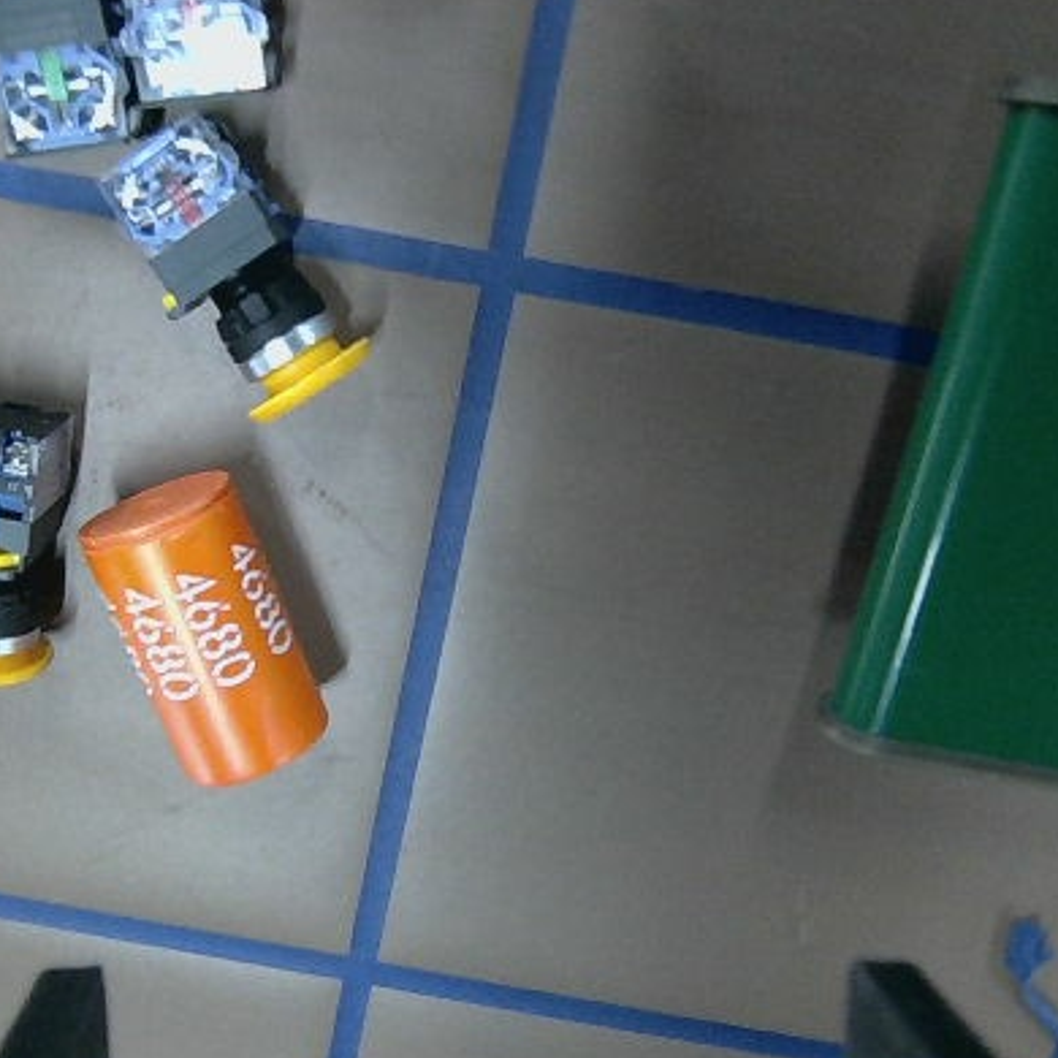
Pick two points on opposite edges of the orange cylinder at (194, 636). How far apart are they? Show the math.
Actual span ≈ 4.4 cm
Edges: (133, 663), (280, 600)
Span in pixels = √((280 − 133)² + (663 − 600)²) = 160 px
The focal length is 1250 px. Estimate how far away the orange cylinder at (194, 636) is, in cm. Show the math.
Depth = focal length × actual span / span in pixels = 1250 × 4.4 / 160 = 34.4 cm
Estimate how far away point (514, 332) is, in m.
0.355
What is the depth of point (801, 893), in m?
0.409
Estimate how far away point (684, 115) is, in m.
0.335
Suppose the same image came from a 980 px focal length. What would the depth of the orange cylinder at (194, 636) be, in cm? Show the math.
Depth = focal length × actual span / span in pixels = 980 × 4.4 / 160 = 26.9 cm
